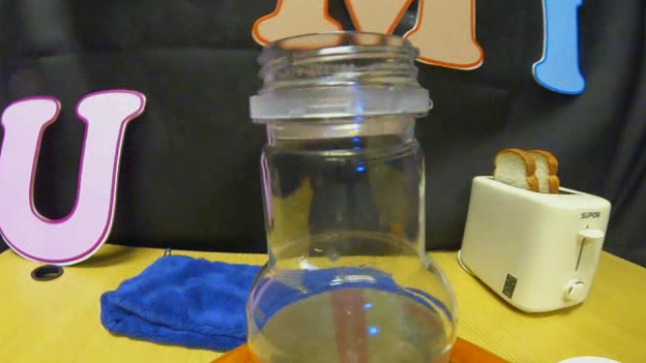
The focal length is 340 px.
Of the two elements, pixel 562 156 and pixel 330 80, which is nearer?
pixel 330 80

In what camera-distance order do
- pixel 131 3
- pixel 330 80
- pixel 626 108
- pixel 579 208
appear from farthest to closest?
pixel 626 108 > pixel 131 3 > pixel 579 208 > pixel 330 80

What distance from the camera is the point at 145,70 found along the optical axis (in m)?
0.444

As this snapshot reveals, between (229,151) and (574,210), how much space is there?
48.7 centimetres

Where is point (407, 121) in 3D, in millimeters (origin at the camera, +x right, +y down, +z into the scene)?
(20, -17, 77)

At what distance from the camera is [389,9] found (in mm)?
434

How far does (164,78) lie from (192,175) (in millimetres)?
181

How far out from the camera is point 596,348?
0.233 m

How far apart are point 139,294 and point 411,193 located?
0.336m

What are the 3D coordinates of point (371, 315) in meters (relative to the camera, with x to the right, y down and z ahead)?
(0.011, 0.039, 0.077)

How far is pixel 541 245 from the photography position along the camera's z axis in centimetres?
32.9

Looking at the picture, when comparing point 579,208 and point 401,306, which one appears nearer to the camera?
point 401,306

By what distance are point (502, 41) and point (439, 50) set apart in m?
0.143

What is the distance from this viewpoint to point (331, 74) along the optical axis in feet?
0.229

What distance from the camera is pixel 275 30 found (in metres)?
0.409

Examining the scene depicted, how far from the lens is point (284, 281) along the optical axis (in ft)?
0.274

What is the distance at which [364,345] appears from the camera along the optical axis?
7.6 centimetres

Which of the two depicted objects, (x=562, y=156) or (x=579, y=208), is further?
(x=562, y=156)

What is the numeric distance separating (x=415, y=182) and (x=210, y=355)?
298 mm

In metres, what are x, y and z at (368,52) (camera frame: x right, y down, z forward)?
(0.009, -0.033, 0.069)

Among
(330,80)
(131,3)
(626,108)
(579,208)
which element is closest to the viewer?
(330,80)

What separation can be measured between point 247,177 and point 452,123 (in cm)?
35.6

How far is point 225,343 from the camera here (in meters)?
0.278
